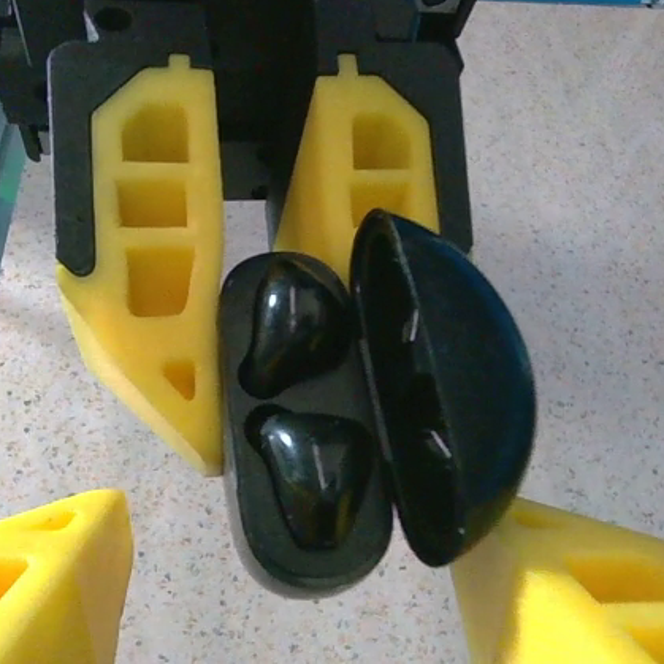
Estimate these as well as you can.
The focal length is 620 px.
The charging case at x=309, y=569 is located 1.6 centimetres from the end effector's fingertips.
